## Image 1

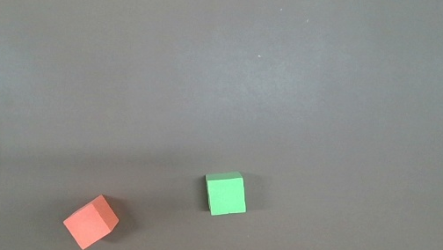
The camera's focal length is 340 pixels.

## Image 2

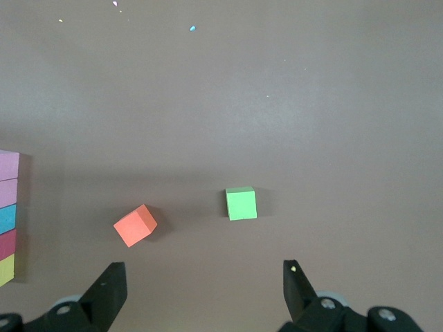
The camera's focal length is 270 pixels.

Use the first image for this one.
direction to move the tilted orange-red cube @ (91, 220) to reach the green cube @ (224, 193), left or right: right
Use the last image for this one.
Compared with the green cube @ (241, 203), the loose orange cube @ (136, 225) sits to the left in the photo.
